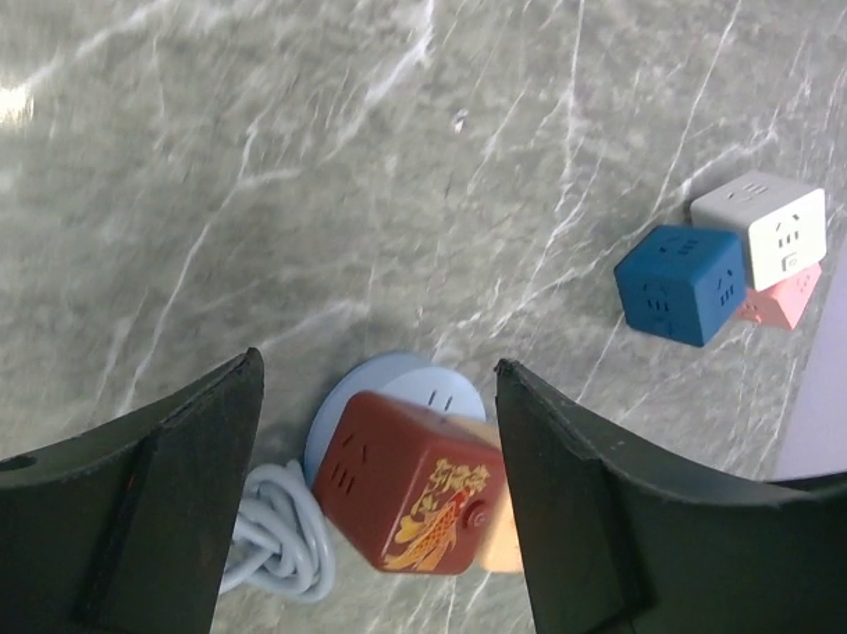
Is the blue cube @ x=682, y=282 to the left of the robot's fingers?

no

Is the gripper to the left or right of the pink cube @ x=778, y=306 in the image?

left

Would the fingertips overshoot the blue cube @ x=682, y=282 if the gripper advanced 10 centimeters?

no

